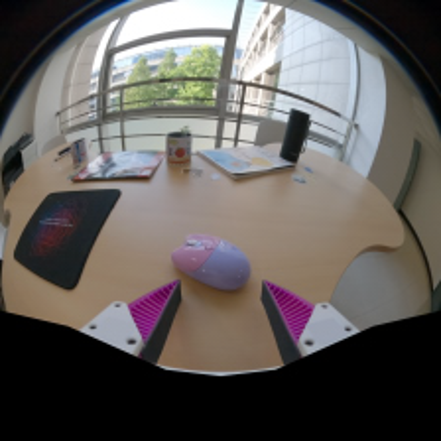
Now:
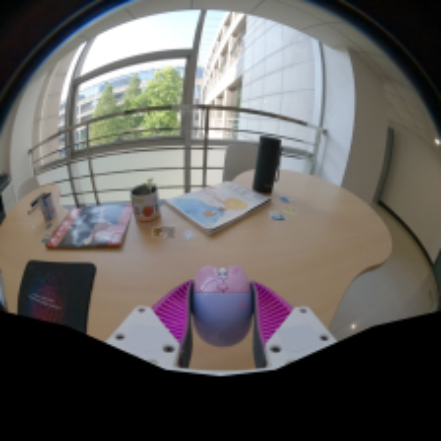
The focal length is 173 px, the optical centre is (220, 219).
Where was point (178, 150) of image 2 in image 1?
[211, 120]
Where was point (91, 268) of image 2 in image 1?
[116, 193]
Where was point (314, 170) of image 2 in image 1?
[342, 159]
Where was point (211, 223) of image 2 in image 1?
[237, 170]
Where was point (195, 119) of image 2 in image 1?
[231, 93]
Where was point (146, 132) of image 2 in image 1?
[180, 101]
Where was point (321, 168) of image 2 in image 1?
[350, 159]
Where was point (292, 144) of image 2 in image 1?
[324, 132]
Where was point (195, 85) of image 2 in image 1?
[233, 64]
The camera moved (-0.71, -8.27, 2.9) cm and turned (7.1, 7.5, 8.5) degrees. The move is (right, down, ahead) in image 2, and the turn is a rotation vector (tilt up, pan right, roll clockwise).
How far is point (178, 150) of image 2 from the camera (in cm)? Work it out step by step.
Match in image 1: (211, 120)
Lens distortion: too large to triangulate
Depth by eye ≈ 162.6 cm
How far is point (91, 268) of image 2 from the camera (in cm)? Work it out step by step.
Match in image 1: (116, 193)
Lens distortion: too large to triangulate
Depth by eye ≈ 26.6 cm
